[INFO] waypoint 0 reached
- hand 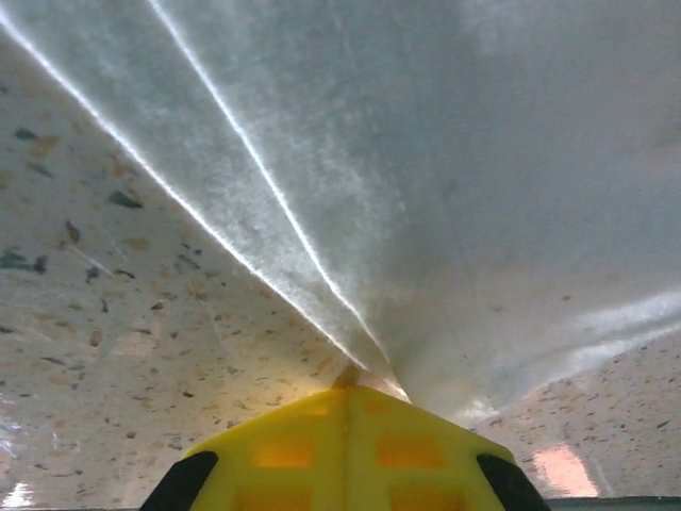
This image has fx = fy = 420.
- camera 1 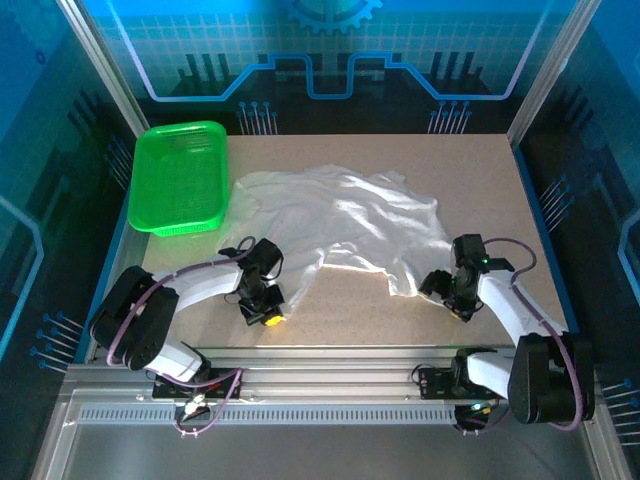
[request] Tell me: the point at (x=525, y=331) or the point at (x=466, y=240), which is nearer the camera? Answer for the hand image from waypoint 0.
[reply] The point at (x=466, y=240)
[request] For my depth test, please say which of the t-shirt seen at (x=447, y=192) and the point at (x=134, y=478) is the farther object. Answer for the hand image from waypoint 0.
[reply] The point at (x=134, y=478)
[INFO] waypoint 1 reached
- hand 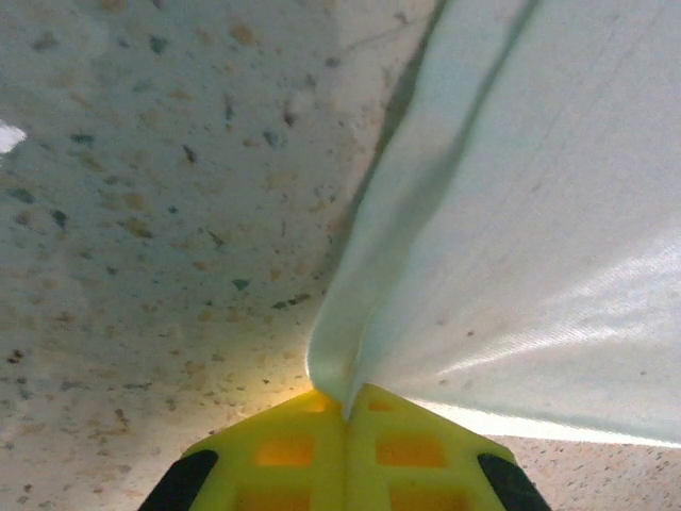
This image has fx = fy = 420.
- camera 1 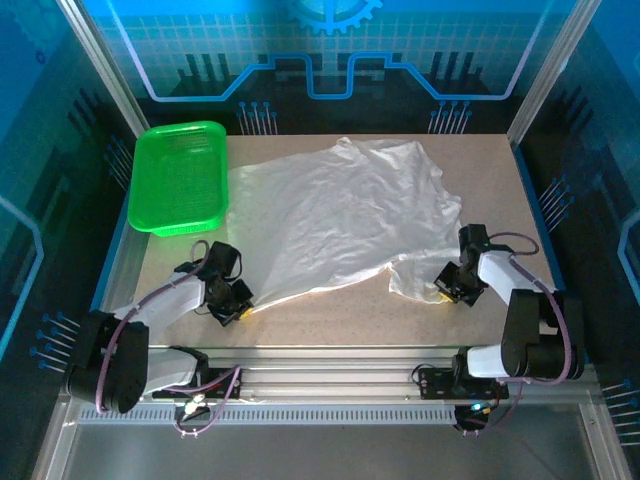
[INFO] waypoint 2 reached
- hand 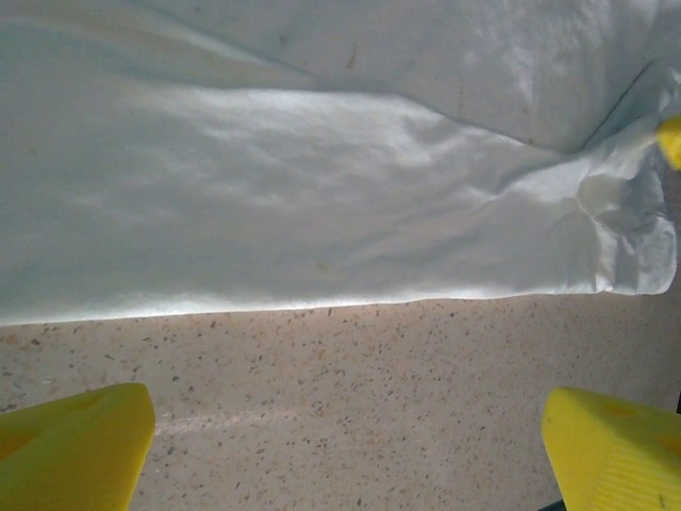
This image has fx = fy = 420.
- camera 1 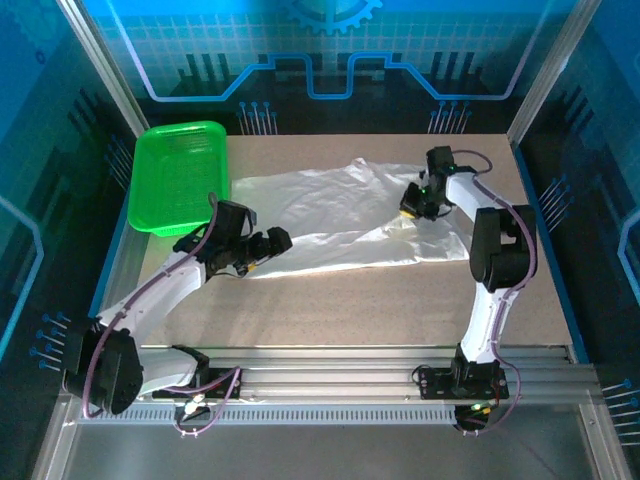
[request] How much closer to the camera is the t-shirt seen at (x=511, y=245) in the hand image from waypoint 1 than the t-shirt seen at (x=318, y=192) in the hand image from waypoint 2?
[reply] 13.3cm
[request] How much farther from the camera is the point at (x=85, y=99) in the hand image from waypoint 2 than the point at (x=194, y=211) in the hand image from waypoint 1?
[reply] 9.3cm
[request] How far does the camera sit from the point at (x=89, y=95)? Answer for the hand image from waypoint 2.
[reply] 15.6cm
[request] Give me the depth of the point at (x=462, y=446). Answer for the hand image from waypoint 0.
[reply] 6.4cm
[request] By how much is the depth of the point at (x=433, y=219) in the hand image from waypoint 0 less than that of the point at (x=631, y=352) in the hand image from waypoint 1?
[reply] 5.6cm
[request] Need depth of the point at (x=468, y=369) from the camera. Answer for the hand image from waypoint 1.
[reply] 10.2cm
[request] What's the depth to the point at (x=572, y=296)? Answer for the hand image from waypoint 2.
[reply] 38.6cm
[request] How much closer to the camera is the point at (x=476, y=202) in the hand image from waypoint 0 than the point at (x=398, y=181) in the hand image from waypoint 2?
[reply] 18.7cm
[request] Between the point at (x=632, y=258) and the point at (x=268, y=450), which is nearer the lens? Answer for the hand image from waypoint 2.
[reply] The point at (x=268, y=450)
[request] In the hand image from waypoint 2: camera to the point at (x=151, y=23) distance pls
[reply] 16.5cm
